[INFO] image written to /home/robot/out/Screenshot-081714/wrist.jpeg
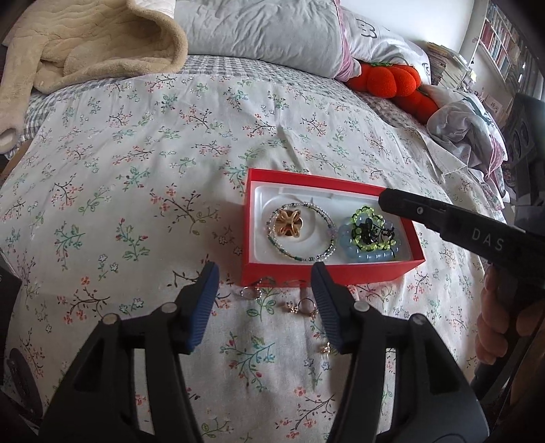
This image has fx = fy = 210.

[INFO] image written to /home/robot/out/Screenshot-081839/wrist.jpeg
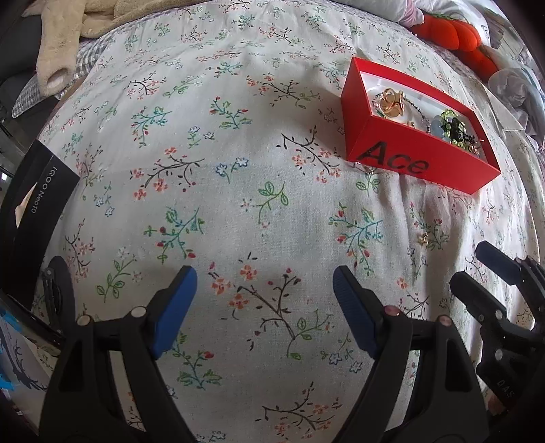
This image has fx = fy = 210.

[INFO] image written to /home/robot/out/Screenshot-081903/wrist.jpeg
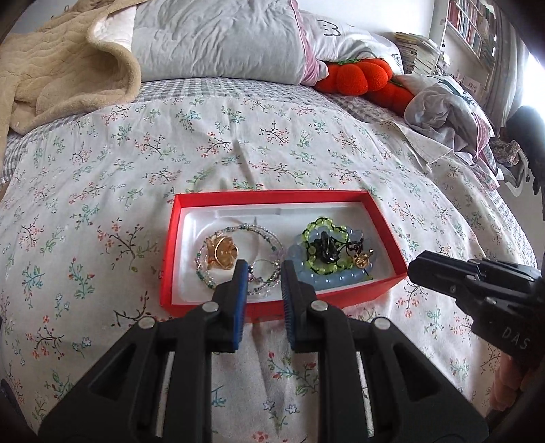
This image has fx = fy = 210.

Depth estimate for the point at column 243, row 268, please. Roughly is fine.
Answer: 11 centimetres.
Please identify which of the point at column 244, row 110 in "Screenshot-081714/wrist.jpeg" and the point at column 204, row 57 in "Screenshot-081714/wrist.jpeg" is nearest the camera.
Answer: The point at column 244, row 110 in "Screenshot-081714/wrist.jpeg".
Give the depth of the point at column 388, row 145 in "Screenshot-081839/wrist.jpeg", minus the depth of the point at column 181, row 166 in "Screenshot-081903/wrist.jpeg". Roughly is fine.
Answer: -15 centimetres.
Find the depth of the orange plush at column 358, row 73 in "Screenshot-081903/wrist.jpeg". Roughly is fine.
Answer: 58 centimetres.
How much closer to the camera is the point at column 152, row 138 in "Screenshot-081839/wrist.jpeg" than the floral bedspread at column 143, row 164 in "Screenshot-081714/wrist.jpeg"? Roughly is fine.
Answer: 7 centimetres.
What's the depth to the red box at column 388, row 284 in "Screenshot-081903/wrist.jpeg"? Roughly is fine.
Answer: 14 centimetres.
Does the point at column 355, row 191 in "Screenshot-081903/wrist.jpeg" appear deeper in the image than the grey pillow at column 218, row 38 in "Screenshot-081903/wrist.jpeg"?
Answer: No.
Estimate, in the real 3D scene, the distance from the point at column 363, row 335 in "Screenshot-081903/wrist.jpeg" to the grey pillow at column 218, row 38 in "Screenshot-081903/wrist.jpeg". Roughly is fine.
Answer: 70 centimetres.
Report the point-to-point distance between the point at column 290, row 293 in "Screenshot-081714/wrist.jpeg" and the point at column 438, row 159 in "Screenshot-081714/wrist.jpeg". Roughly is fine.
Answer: 57 centimetres.
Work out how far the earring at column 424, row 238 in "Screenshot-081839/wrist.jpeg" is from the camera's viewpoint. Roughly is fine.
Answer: 14 centimetres.
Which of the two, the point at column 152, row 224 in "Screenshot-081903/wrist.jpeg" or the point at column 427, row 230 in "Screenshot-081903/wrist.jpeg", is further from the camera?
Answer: The point at column 427, row 230 in "Screenshot-081903/wrist.jpeg".
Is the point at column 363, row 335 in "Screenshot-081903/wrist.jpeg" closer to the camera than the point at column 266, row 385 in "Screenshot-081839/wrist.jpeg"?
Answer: Yes.
